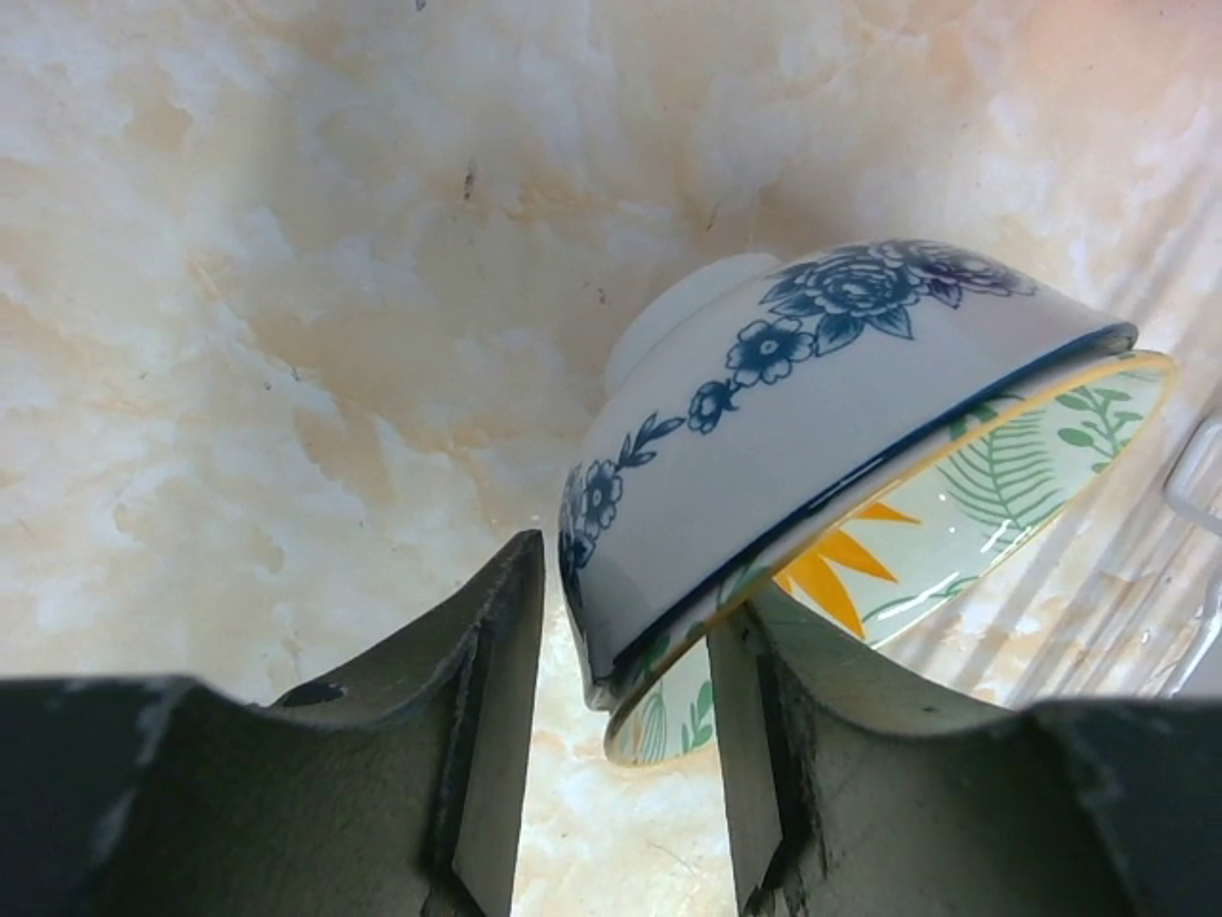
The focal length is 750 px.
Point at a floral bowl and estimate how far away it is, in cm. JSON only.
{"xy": [778, 390], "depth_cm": 10.2}
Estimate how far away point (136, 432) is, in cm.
15.8
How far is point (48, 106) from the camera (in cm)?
13.7
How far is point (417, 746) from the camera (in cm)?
6.2
